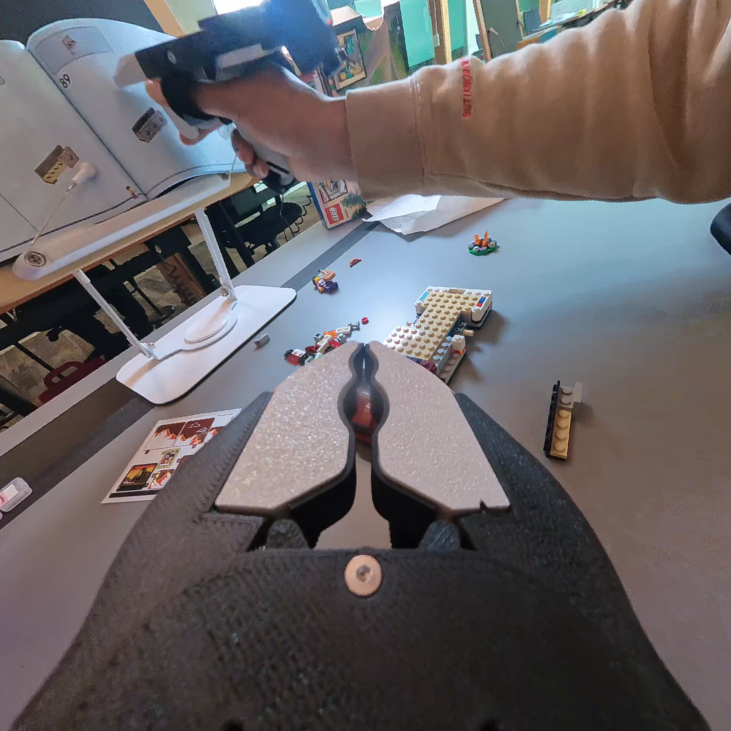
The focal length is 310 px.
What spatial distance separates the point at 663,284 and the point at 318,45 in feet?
1.05

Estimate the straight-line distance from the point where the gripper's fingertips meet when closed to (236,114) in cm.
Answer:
23.4

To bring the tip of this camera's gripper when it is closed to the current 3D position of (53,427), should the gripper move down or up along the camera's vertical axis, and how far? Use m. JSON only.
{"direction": "down", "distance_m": 0.082}

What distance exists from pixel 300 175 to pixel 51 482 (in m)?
0.37

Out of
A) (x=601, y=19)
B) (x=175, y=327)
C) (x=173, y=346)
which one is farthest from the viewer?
(x=175, y=327)

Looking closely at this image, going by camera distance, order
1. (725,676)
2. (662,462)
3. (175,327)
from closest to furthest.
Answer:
(725,676)
(662,462)
(175,327)

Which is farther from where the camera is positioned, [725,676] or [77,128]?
[77,128]

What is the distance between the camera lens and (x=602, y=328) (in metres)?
0.24

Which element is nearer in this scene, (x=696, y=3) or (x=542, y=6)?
(x=696, y=3)

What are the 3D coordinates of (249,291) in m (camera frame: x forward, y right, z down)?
(0.489, -0.186, -0.119)

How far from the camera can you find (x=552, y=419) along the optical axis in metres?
0.18

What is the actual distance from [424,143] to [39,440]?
1.641 feet

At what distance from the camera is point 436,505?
0.06 m

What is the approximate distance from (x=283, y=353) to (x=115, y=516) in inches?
7.60

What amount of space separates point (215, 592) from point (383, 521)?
14.7 cm

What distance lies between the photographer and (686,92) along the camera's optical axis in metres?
0.19

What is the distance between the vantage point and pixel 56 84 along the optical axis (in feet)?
0.83

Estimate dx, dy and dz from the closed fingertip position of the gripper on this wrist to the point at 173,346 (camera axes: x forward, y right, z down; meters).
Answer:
(0.266, -0.256, -0.017)

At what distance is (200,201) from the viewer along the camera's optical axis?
0.34 metres

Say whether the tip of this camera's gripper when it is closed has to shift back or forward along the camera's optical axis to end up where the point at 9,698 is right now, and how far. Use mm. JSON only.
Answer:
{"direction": "forward", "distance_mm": 22}

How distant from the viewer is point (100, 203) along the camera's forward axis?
272 millimetres

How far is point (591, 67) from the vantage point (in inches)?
7.91

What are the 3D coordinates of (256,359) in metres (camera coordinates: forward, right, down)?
(0.344, -0.123, -0.006)

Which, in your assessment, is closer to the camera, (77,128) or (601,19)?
(601,19)

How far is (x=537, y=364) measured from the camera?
0.23 m

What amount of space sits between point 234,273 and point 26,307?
1.02 m

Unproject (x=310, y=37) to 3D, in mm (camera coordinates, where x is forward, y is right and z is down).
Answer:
(210, -38, -225)
